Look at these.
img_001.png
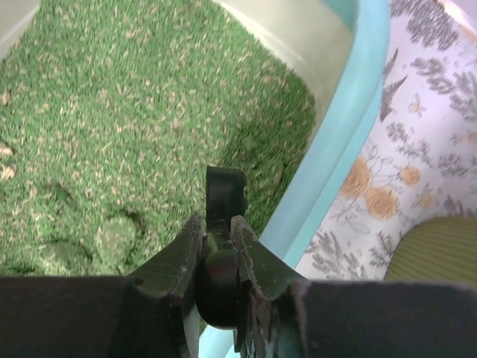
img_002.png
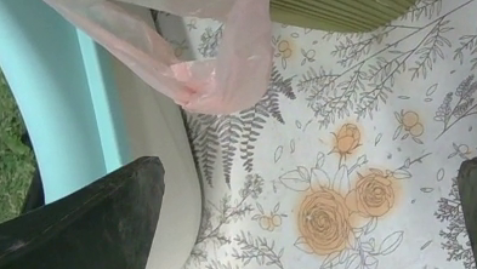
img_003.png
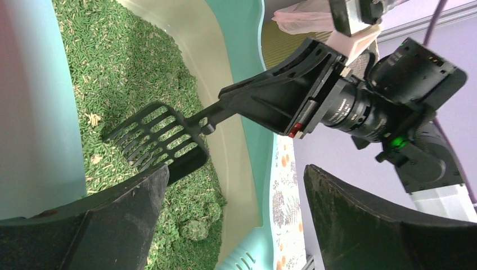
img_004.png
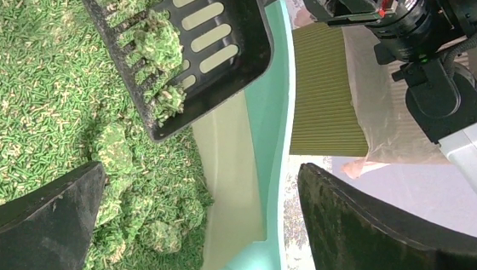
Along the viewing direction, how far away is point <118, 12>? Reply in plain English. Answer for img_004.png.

Looks like 7.4 inches.

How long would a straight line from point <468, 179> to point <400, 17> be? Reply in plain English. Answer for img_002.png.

Best guess: 7.8 inches.

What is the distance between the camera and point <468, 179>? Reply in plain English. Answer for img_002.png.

Looks like 5.5 inches.

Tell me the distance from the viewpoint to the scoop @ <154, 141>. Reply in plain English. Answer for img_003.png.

That's 11.5 inches.

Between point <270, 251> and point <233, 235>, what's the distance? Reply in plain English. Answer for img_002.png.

roughly 1.3 inches

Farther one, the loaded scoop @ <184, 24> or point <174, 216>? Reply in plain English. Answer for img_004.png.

It would be point <174, 216>.

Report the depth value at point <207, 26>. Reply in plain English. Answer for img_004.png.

9.4 inches from the camera.

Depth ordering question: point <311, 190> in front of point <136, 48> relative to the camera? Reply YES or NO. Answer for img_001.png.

YES

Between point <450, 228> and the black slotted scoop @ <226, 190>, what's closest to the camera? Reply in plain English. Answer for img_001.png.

Should be the black slotted scoop @ <226, 190>.

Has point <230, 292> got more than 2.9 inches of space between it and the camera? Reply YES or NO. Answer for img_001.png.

YES

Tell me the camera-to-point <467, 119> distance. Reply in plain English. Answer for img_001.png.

Roughly 12.7 inches.

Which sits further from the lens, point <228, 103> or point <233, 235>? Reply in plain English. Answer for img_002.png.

Point <233, 235> lies farther out.

